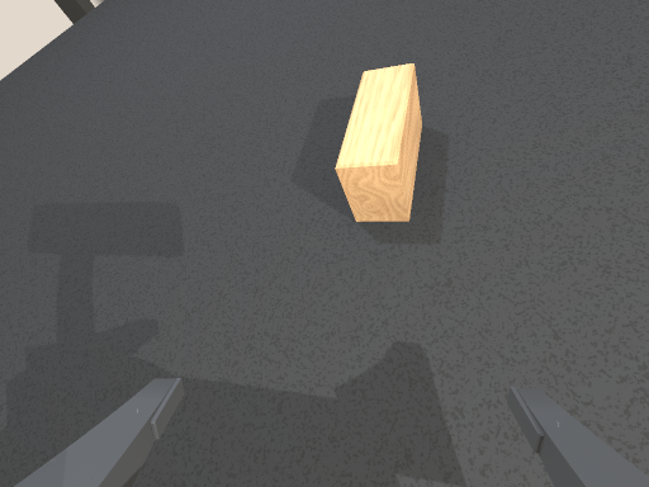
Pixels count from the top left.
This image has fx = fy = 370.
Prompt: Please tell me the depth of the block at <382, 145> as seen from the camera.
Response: 7.2 inches

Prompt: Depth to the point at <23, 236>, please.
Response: 13.2 inches

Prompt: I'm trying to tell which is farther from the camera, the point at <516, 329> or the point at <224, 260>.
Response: The point at <224, 260>

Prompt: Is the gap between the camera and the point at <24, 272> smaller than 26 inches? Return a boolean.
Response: True

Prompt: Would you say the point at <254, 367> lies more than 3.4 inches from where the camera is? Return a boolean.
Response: True

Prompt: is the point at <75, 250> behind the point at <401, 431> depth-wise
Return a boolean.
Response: True

